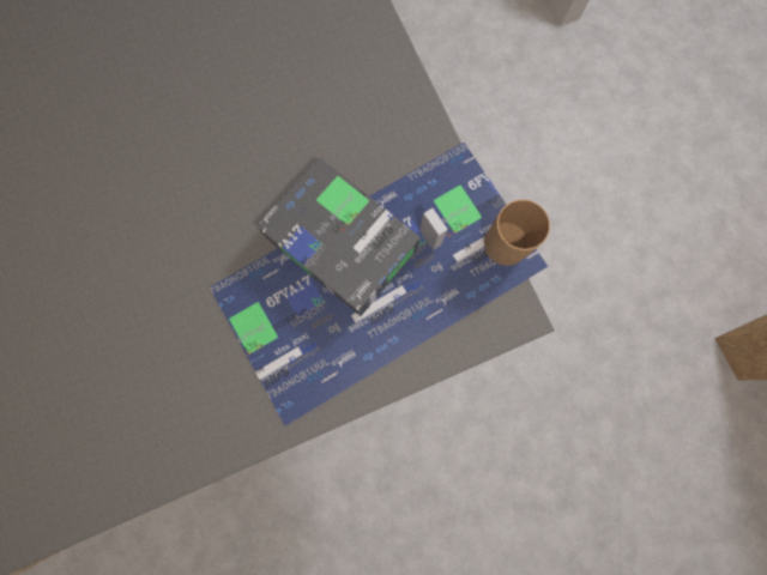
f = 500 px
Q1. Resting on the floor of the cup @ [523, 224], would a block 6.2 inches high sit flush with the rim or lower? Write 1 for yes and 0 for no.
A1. 0

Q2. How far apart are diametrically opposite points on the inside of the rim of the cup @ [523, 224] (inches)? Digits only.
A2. 2.7

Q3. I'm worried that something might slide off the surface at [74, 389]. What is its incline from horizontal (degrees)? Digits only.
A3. 0

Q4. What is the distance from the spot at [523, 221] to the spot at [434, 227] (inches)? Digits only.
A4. 5.9

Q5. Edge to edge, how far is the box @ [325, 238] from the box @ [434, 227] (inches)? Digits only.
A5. 0.8

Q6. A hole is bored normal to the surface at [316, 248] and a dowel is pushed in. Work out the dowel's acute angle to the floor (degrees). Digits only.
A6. 90

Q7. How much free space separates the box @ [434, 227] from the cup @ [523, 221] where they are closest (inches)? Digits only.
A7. 2.6

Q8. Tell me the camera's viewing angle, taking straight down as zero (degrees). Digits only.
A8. 10

